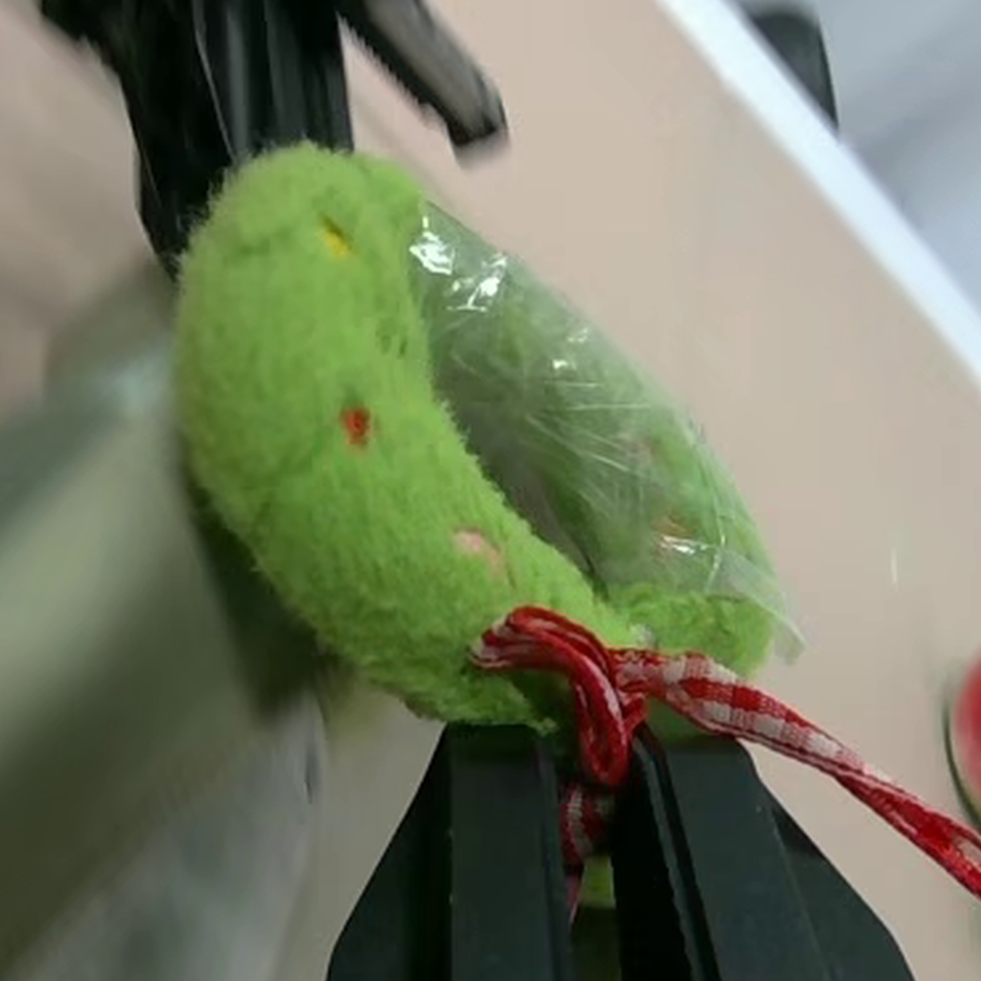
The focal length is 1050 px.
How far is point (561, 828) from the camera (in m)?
0.084
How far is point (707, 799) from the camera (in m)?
0.074
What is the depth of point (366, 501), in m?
0.081
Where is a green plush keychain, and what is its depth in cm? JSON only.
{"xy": [331, 453], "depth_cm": 8.2}
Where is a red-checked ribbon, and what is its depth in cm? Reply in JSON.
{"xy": [614, 680], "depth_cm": 8.5}
